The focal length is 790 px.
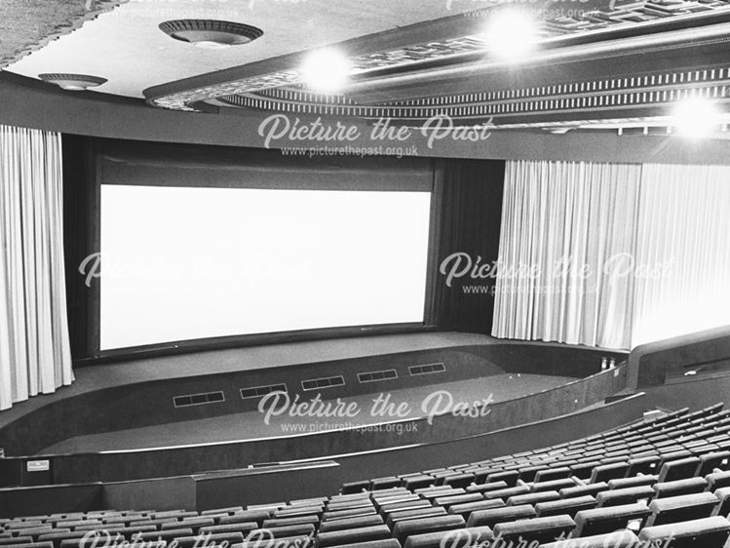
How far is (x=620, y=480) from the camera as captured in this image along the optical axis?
5634 mm

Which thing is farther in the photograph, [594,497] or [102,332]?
[102,332]

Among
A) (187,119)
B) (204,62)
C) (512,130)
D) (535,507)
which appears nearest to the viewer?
(535,507)

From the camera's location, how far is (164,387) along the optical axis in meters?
12.2

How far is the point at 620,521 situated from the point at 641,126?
971cm

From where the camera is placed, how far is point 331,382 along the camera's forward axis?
13.9 meters

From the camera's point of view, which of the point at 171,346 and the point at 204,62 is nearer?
the point at 204,62

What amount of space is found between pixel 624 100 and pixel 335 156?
6980mm

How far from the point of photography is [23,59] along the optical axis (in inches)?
322

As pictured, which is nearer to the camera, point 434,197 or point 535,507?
point 535,507

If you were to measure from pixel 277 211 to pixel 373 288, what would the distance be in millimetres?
2777

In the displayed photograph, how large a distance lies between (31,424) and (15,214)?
9.29ft

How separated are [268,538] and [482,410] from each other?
7775mm

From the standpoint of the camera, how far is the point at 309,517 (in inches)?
230

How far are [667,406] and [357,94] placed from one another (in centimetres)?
659

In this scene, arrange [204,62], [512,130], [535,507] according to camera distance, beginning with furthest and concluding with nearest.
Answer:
[512,130] > [204,62] > [535,507]

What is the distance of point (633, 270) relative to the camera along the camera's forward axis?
1584 cm

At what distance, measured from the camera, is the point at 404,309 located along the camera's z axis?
16.7 meters

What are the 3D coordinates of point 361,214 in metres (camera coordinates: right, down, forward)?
(-0.08, -1.18, 15.67)

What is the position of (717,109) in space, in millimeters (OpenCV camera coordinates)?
(3934, -1831, 8796)

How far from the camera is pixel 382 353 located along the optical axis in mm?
14761

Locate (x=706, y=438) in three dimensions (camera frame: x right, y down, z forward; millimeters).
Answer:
(3363, 1619, 7776)

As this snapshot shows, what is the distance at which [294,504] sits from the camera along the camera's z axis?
736 centimetres
